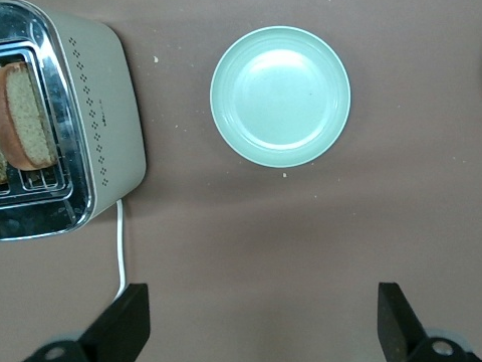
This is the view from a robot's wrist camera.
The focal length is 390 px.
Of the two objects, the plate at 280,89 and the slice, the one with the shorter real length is the slice.
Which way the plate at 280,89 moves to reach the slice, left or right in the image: left.
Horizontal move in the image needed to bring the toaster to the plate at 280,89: right.
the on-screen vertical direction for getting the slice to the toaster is up
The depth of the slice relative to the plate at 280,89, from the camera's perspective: closer.
